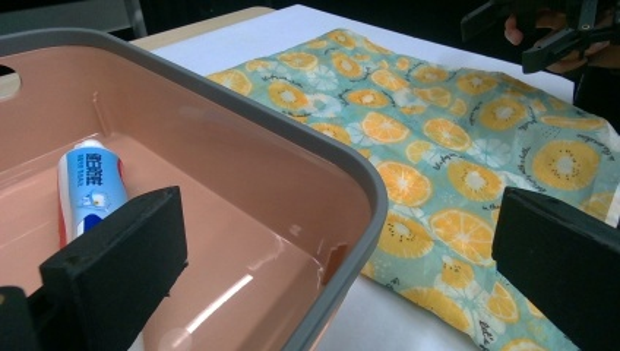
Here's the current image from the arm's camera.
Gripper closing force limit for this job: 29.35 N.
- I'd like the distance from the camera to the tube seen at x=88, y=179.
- 0.183m.
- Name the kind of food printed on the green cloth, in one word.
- Fruit
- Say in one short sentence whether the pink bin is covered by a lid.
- No, the pink bin is open at the top.
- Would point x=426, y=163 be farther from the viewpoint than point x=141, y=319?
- Yep.
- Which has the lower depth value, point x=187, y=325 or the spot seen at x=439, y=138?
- Point x=187, y=325.
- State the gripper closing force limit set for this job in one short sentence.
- The gripper closing force limit is 29.35 N.
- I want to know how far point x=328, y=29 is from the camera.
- 0.521m.
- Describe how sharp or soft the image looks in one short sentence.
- The image looks slightly soft and a bit grainy.
